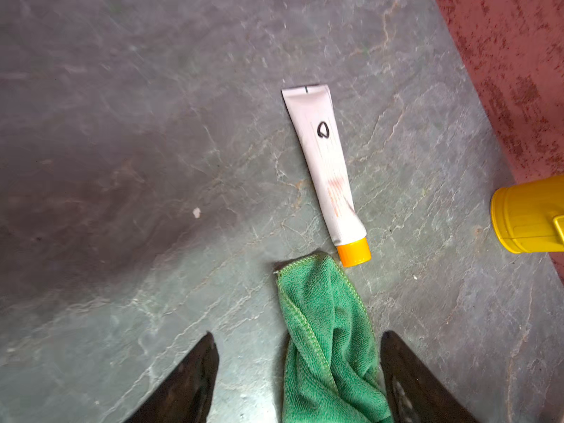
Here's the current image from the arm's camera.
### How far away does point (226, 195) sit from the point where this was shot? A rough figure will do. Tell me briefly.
20 cm.

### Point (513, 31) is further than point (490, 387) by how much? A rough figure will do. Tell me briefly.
8 cm.

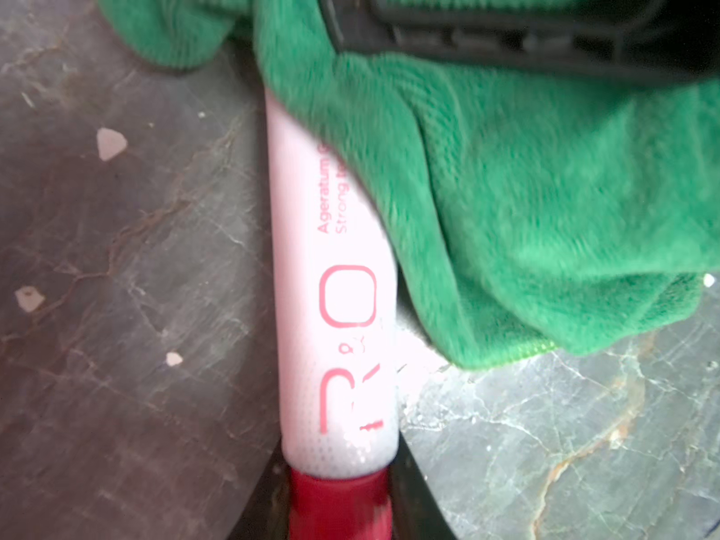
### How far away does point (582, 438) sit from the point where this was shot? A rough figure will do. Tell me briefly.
12 cm.

